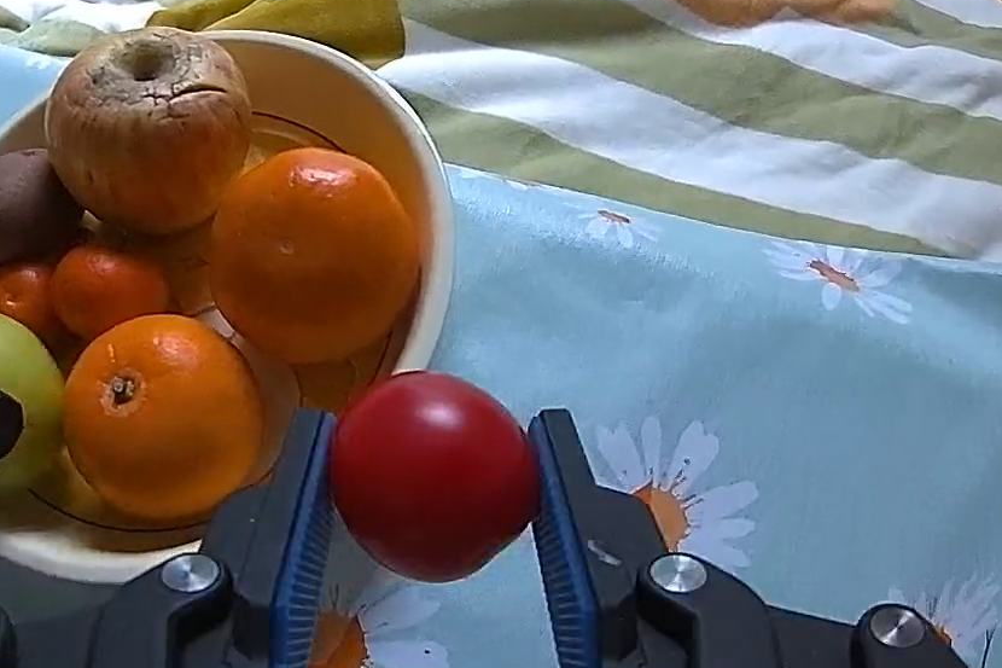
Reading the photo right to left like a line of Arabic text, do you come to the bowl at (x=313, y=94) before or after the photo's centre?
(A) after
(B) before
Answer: (A) after
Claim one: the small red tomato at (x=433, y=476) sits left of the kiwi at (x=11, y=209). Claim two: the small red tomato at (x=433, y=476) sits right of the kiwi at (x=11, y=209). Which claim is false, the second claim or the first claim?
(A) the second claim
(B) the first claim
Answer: (B) the first claim
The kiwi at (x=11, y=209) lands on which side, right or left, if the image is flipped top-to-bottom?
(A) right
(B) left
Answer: (B) left
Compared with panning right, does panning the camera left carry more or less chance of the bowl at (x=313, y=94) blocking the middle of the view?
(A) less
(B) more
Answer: (B) more
